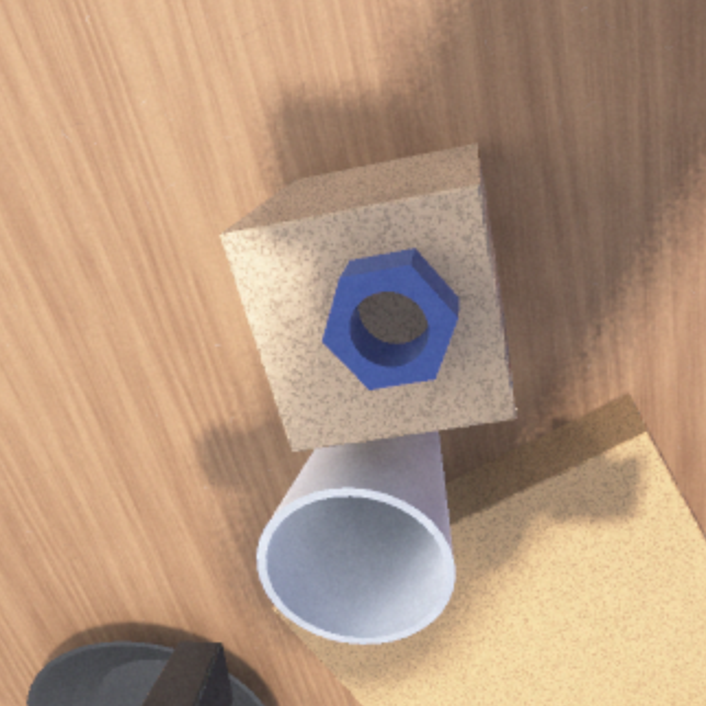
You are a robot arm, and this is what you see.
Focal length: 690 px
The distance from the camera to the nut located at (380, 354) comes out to 0.19 m.
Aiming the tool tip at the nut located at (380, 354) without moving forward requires 0.03 m left and 0.04 m up.
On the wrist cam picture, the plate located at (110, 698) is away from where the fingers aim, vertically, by 0.22 m down.
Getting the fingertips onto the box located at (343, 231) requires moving 0.04 m left, 0.07 m up and 0.09 m forward.
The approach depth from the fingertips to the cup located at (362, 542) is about 0.13 m.
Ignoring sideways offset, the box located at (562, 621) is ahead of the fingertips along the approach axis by 0.14 m.
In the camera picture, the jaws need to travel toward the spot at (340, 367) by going up.
